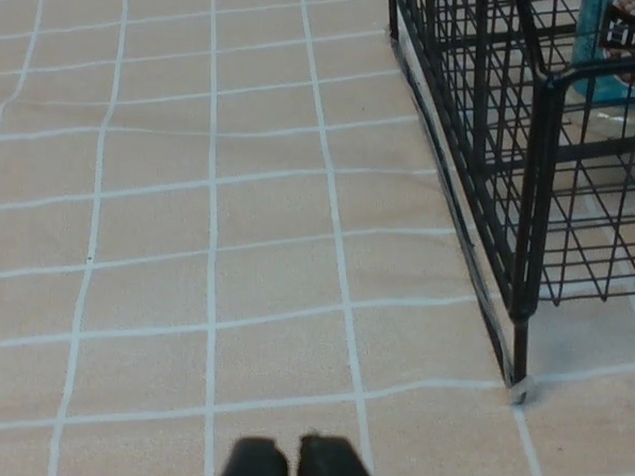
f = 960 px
Q1. Tell me the distance from the camera to pixel (587, 407).
A1. 11.4 inches

Q2. Tell me the distance from the camera to pixel (556, 367).
A2. 11.9 inches

Q3. Tell me the distance from the camera to pixel (428, 400).
A3. 11.6 inches

Q4. Tell me the distance from the camera to pixel (334, 33).
A4. 18.8 inches

